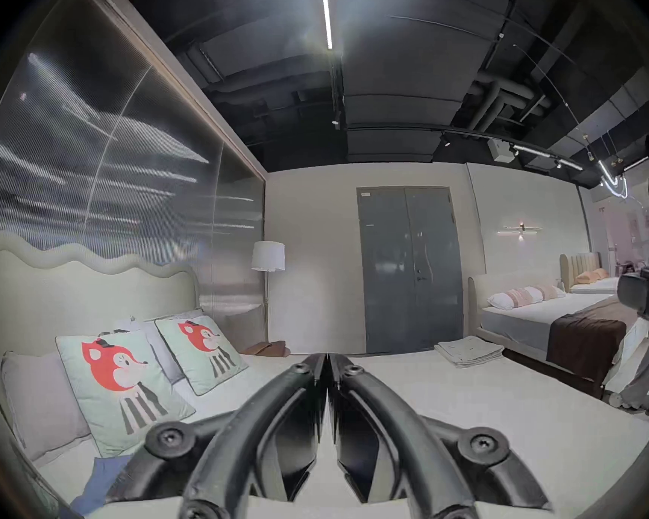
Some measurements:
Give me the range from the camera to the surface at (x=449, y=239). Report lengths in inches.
It's roughly 107.3 in from the lens.
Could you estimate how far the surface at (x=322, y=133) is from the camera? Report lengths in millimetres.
3170 mm.
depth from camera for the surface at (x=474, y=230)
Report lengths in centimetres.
Depth: 268.2 cm.
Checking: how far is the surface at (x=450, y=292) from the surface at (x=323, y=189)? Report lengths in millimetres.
The distance is about 2351 mm.
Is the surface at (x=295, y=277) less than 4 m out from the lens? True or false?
True
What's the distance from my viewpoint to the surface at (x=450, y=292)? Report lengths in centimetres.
264.1 cm or so.
